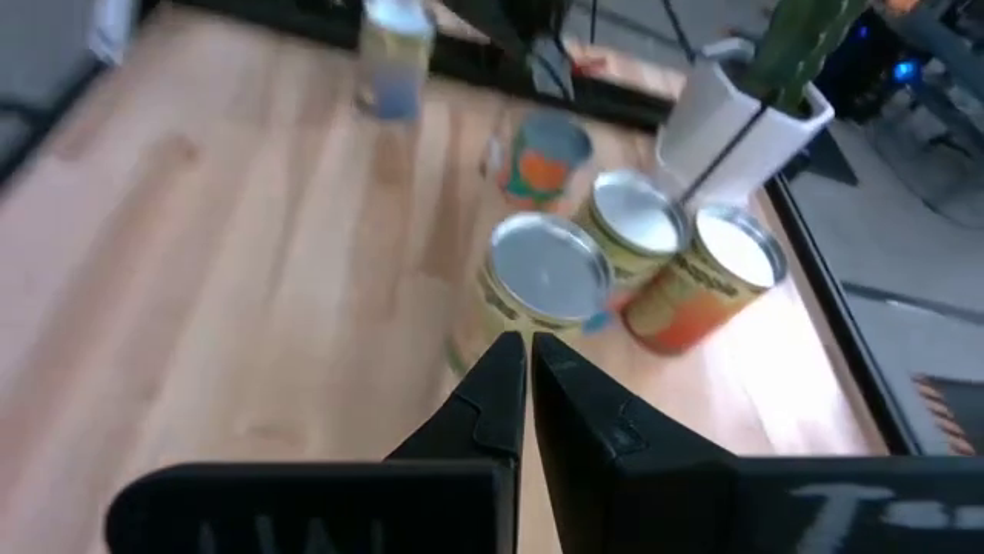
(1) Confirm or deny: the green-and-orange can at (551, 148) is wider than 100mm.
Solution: nope
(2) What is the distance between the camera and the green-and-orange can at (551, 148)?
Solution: 38.5cm, roughly.
